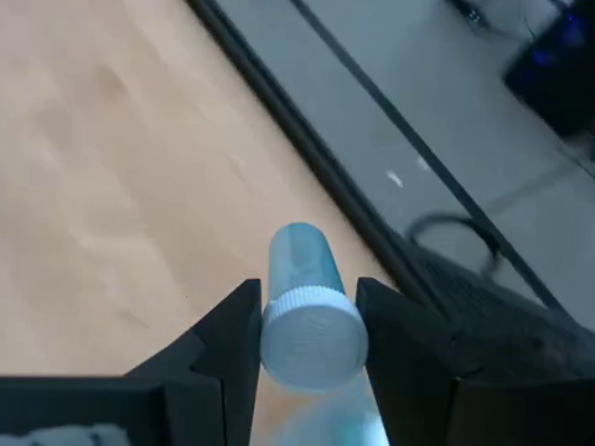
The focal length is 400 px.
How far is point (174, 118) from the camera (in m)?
0.363
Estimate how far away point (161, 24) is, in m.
0.410
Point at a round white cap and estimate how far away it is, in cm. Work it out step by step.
Pixel: (314, 336)
Opposite edges: (314, 286), (314, 392)
Apparent size = 392 - 286 = 106 px
Physical size ≈ 2.5 cm
Distance = focal length × physical size / apparent size = 400 × 2.5 / 106 = 9.4 cm
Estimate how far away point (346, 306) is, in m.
0.092
